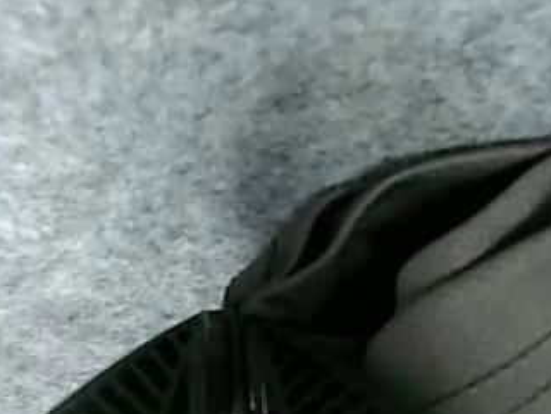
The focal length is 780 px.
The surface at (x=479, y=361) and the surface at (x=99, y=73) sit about 7.1 centimetres from each other.
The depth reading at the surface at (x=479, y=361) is 12.1 centimetres.
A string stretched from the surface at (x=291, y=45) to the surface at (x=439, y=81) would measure 2.2 centimetres.
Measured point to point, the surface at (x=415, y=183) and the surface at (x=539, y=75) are 2.3 centimetres apart.
